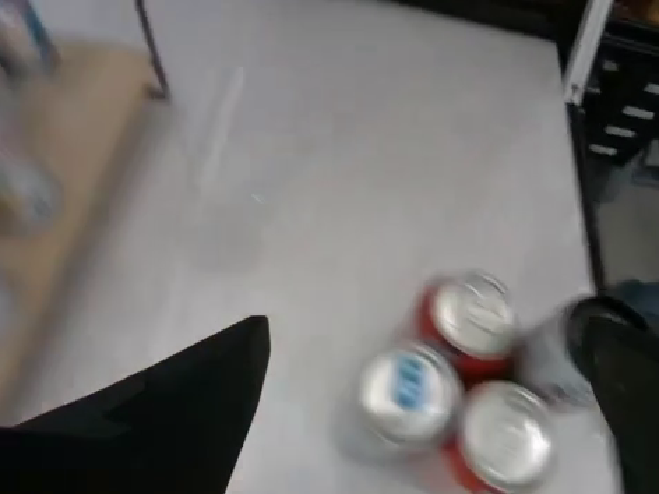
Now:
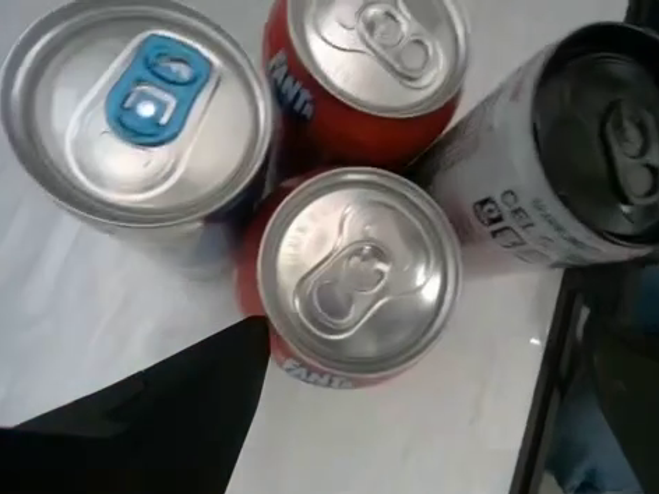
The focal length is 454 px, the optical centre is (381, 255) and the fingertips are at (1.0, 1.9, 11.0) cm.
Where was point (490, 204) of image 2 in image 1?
[558, 388]
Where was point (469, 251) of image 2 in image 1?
[553, 407]
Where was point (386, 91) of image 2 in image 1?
[485, 341]
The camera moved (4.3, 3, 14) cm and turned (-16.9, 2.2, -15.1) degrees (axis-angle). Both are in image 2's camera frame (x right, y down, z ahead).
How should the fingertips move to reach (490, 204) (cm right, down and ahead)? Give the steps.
In image 1: (558, 388)
Lens distortion: small
Corrected for the turn = (558, 388) rotated by (16.9, -2.2, 15.1) degrees = (509, 287)
Parallax in y = 287 - 204 = 83 px
Pixels from centre = 287 - 255 = 32 px
Depth = (focal length * move down - pixels from centre * move ahead) / parallax = (454 * 3 - 32 * 14) / 83 = (1362 - 448) / 83 = 914 / 83 = 11.0 cm
Right of the camera = (x - centre x) * depth / focal length = (490 - 381) * 11.0 / 454 = 2.6 cm
Down from the camera = (y - centre y) * depth / focal length = (204 - 255) * 11.0 / 454 = -1.2 cm
Offset = (right, down, depth) - fingertips = (2.6, -1.2, 11.0) - (1.0, 1.9, 11.0) = (1.6, -3.1, 0.0) cm
Between the fingers? no
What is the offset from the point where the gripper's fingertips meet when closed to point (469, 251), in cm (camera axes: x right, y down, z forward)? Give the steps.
In image 1: (553, 407)
Lens distortion: small
Corrected for the turn = (553, 407) rotated by (16.9, -2.2, 15.1) degrees = (498, 302)
Parallax in y = 302 - 251 = 51 px
Pixels from centre = 302 - 255 = 47 px
Depth = (focal length * move down - pixels from centre * move ahead) / parallax = (454 * 3 - 47 * 14) / 51 = (1362 - 658) / 51 = 704 / 51 = 13.8 cm
Right of the camera = (x - centre x) * depth / focal length = (469 - 381) * 13.8 / 454 = 2.7 cm
Down from the camera = (y - centre y) * depth / focal length = (251 - 255) * 13.8 / 454 = -0.1 cm
Offset = (right, down, depth) - fingertips = (2.7, -0.1, 13.8) - (1.0, 1.9, 11.0) = (1.7, -2.0, 2.8) cm
Between the fingers? no
